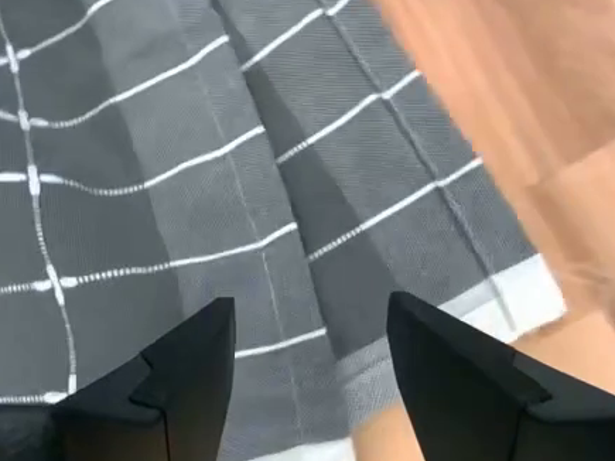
Say the depth of the point at x=36, y=245. (in cm) Leave out the unit. 14.1
Report the depth value at the point at x=109, y=287. (in cm) Leave out the unit. 14.0
The point at x=330, y=157 — depth in cm? Leave out the unit. 13.8
Next, the distance between the point at x=36, y=245 and the point at x=474, y=50. (in cm) Leave out the unit. 14.6
